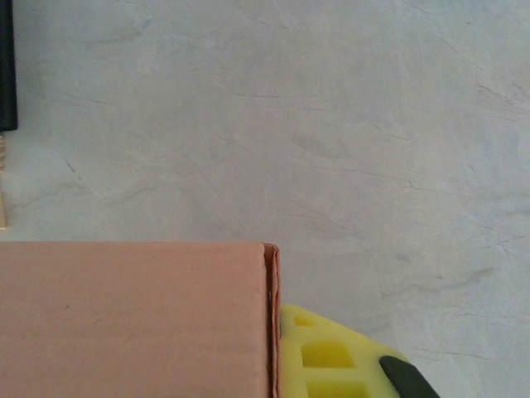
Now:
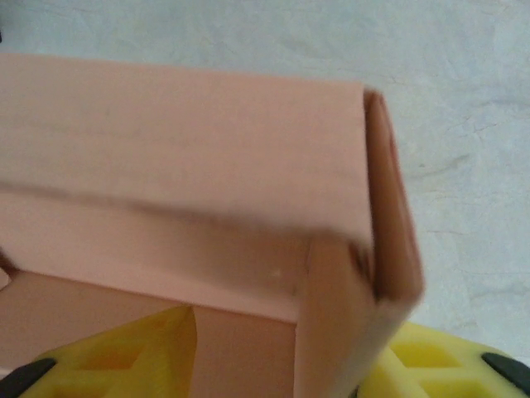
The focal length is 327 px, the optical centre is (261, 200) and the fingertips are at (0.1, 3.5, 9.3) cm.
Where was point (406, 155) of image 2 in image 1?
[422, 265]
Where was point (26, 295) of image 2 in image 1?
out of view
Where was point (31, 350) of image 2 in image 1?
out of view
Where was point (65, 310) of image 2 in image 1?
out of view
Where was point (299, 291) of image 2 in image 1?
out of view
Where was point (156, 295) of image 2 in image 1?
out of view
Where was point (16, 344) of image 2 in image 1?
out of view
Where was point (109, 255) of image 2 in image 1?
out of view
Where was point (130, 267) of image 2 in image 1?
out of view
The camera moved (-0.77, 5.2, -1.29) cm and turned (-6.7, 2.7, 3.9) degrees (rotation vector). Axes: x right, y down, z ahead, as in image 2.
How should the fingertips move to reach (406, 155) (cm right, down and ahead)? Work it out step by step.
In image 1: (422, 265)
Lens distortion: small
With the camera's turn undone = (422, 265) rotated by (6.7, -2.7, -3.9) degrees = (404, 215)
Shift in y = 215 − 155 = 60 px
Pixels from centre = 215 − 200 = 15 px
Depth = (focal length × move down − pixels from centre × move ahead) / shift = (327 × 5.2 − 15 × (-1.29)) / 60 = (1700.4 − (-19.35)) / 60 = 1719.75 / 60 = 28.7 cm
Right of the camera = (x − centre x) × depth / focal length = (406 − 261) × 28.7 / 327 = 12.7 cm
Down from the camera = (y − centre y) × depth / focal length = (155 − 200) × 28.7 / 327 = -3.9 cm
Offset = (right, down, depth) − fingertips = (12.7, -3.9, 28.7) − (0.1, 3.5, 9.3) = (12.6, -7.4, 19.4) cm
Between the fingers? no
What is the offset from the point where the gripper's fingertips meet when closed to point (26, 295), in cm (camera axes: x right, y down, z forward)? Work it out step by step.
In image 1: out of view, so can't triangulate
Depth ≈ 13.9 cm
Right of the camera = (x − centre x) × depth / focal length = (26 − 261) × 13.9 / 327 = -10.0 cm
Down from the camera = (y − centre y) × depth / focal length = (295 − 200) × 13.9 / 327 = 4.0 cm
Offset = (right, down, depth) − fingertips = (-10.0, 4.0, 13.9) − (0.1, 3.5, 9.3) = (-10.1, 0.5, 4.6) cm
Between the fingers? no
